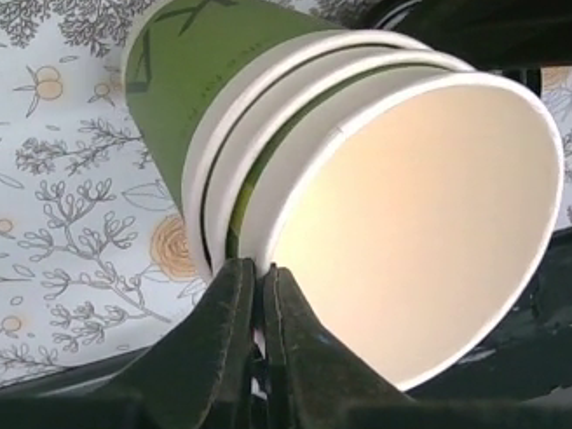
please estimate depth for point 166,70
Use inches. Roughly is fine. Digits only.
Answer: 8
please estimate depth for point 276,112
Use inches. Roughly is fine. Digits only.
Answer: 6
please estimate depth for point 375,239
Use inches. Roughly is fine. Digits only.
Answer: 8
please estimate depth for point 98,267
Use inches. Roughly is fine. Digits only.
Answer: 13
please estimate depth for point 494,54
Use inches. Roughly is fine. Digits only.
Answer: 8
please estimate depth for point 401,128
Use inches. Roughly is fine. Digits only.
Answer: 8
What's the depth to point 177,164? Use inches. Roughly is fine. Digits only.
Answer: 8
